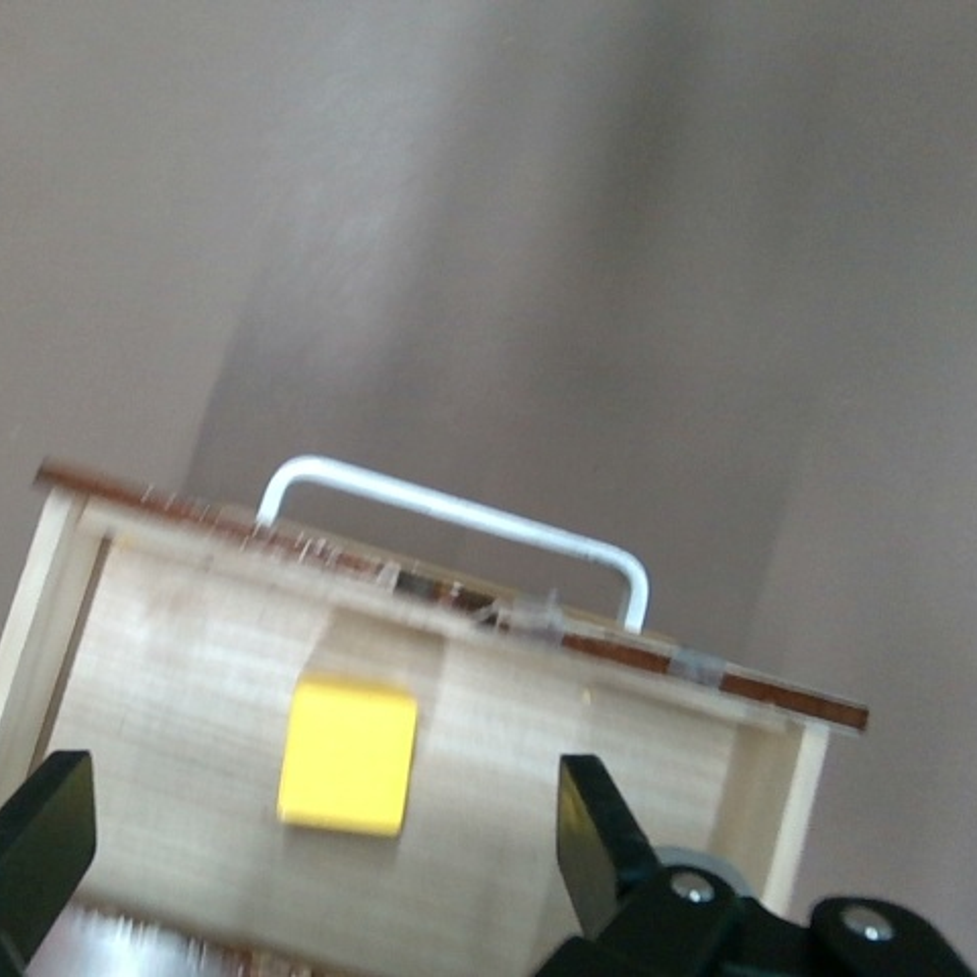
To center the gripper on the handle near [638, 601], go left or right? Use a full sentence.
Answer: To grasp the handle near [638, 601], the jaws have to slide right.
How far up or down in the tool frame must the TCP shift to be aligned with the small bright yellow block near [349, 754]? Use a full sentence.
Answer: The gripper's vertical error to the small bright yellow block near [349, 754], expressed in its own frame, is 55 mm down.
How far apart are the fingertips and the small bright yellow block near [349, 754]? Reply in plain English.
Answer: Straight-line range from the fingertips to the small bright yellow block near [349, 754]: 161 mm.
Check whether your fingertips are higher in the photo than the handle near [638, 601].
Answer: No.
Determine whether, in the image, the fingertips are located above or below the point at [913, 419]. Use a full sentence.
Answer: The fingertips appear below the point at [913, 419] in the image.
